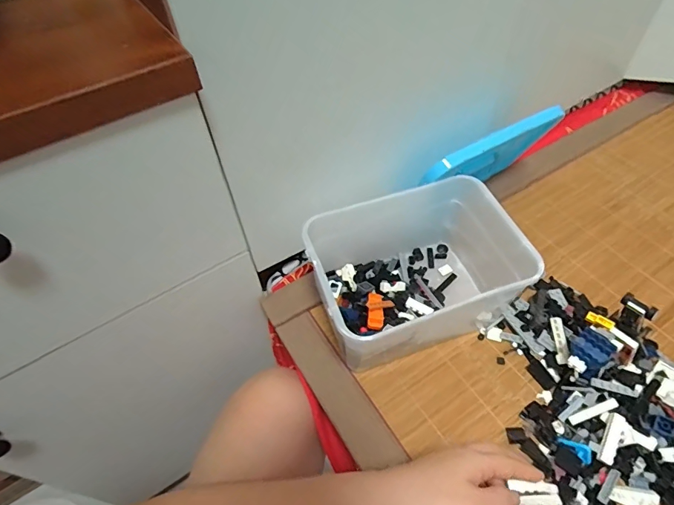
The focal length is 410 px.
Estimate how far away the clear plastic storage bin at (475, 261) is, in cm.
46.0
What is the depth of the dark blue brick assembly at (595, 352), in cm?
42.0
